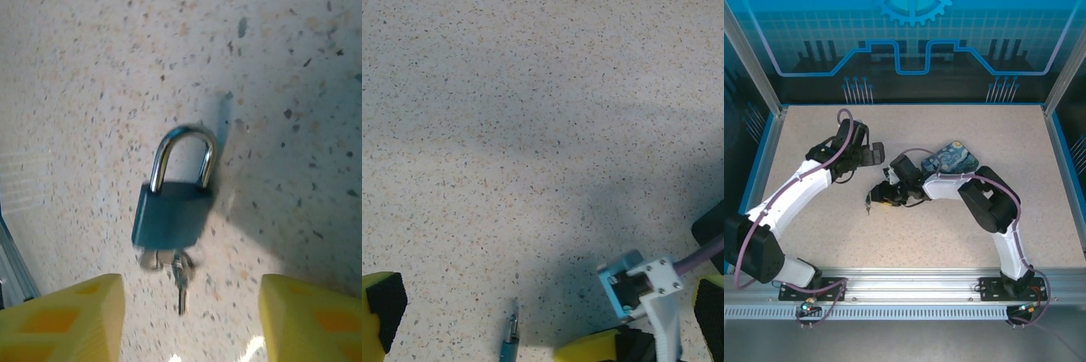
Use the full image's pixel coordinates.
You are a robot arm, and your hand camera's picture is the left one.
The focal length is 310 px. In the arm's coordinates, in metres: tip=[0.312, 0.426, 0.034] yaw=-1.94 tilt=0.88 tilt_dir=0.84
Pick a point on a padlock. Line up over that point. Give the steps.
Padlock: pixel (171, 214)
Spot straight below the gripper: (240, 266)
Error right in the image ≈ -0.016 m
Error up in the image ≈ 0.019 m
Image right, in the arm's axes = (cos(yaw), sin(yaw)) = (cos(-1.94), sin(-1.94)) = (-0.361, -0.933)
Image up, in the arm's axes = (-sin(yaw), cos(yaw)) = (0.933, -0.361)
Move = error right · image right + error up · image up = -0.016 · (-0.361, -0.933) + 0.019 · (0.933, -0.361) = (0.024, 0.008) m
Goal = tip + move = (0.312, 0.426) + (0.024, 0.008) = (0.336, 0.434) m
Distance to move = √(0.024² + 0.008²) = 0.025 m
Lined up to begin with (within 0.02 m)? 0.025 ≥ 0.02, so no
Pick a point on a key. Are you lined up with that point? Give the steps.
Key: pixel (182, 281)
Spot straight below the gripper: (240, 266)
Error right in the image ≈ -0.030 m
Error up in the image ≈ -0.018 m
Image right, in the arm's axes = (cos(yaw), sin(yaw)) = (cos(-1.94), sin(-1.94)) = (-0.361, -0.933)
Image up, in the arm's axes = (-sin(yaw), cos(yaw)) = (0.933, -0.361)
Move = error right · image right + error up · image up = -0.030 · (-0.361, -0.933) + (-0.018) · (0.933, -0.361) = (-0.006, 0.034) m
Goal = tip + move = (0.312, 0.426) + (-0.006, 0.034) = (0.306, 0.460) m
Distance to move = √((-0.006)² + 0.034²) = 0.035 m
Lined up (within 0.02 m)? 0.035 ≥ 0.02, so no
